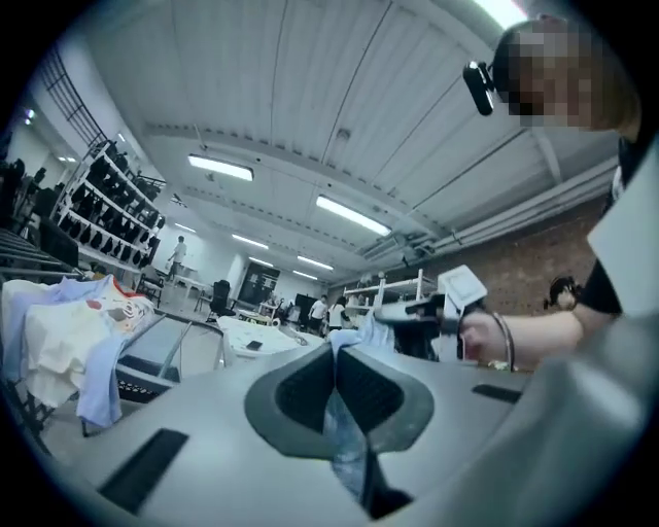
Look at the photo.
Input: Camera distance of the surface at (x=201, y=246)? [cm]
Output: 412.1 centimetres
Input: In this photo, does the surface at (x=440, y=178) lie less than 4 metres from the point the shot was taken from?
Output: yes
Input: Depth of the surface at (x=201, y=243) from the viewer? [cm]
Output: 412.5 centimetres
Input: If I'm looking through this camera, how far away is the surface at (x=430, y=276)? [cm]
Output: 267.7 centimetres
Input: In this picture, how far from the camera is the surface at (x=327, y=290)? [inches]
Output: 218.2 inches
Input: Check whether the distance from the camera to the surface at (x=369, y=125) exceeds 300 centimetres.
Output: no
